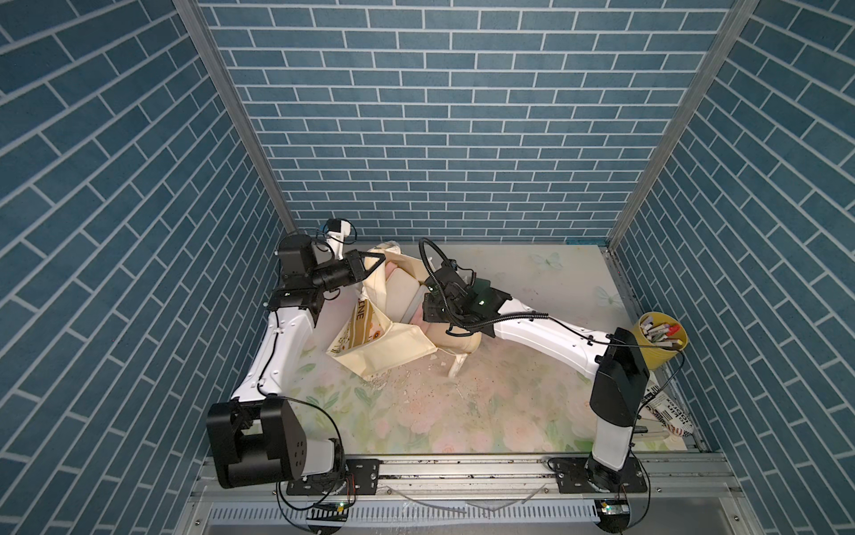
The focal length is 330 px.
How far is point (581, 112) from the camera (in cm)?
89.9
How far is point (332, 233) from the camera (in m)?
0.703
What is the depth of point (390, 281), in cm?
91.4
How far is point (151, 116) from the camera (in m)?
0.624
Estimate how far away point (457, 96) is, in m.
0.862
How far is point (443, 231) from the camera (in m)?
1.230
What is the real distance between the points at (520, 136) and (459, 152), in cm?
18.2
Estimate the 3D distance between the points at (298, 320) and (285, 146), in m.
0.662
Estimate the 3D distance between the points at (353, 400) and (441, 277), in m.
0.475
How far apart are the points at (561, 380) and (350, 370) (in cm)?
58.0
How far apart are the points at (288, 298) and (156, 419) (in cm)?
37.8
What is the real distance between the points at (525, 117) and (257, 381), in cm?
88.2
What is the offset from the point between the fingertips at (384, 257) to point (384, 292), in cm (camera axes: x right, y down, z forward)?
0.0, 8.2, -0.1
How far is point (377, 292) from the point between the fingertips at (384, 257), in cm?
8.3
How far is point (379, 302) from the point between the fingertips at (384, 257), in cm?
10.4
